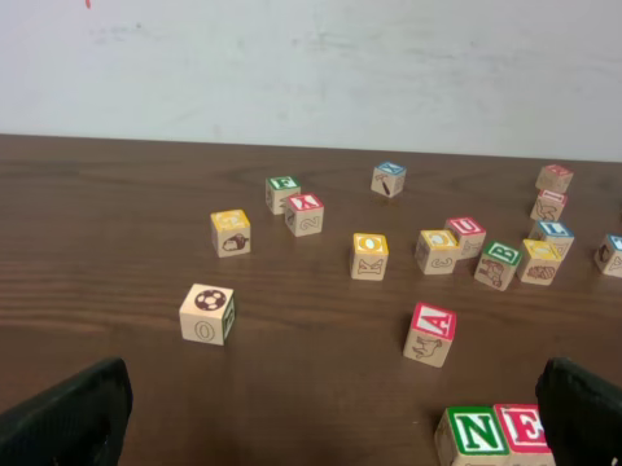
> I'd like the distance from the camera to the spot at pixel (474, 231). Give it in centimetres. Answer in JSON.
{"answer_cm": 40.0}
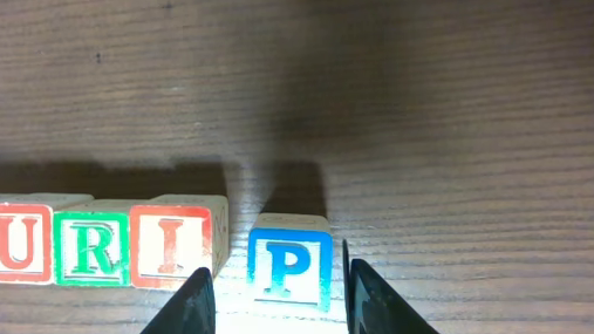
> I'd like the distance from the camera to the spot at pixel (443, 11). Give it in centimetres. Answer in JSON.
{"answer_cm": 15.7}
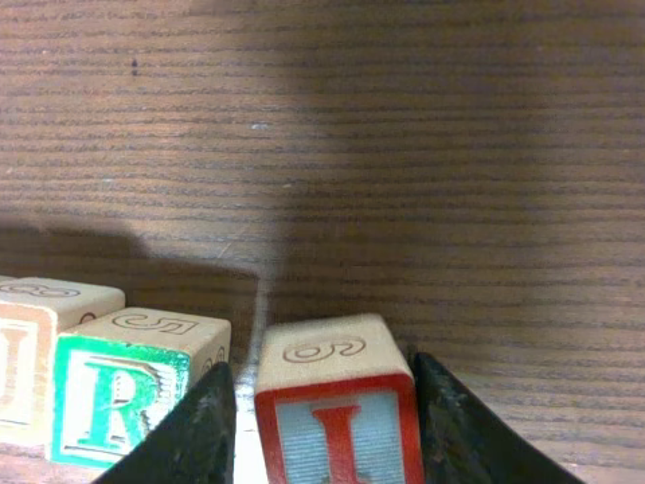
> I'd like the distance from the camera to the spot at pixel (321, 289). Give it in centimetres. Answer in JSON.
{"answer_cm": 11.6}
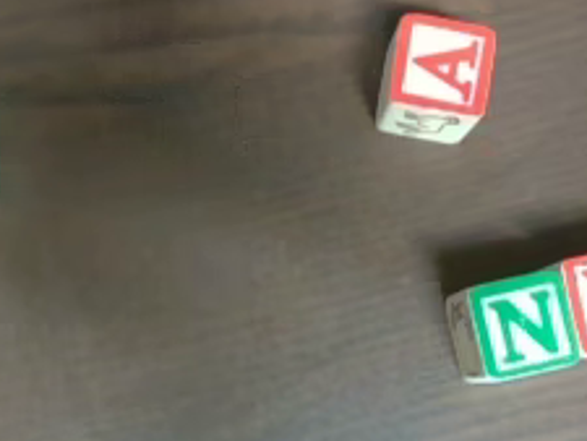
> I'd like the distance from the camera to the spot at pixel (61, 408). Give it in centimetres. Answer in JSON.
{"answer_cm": 27.1}
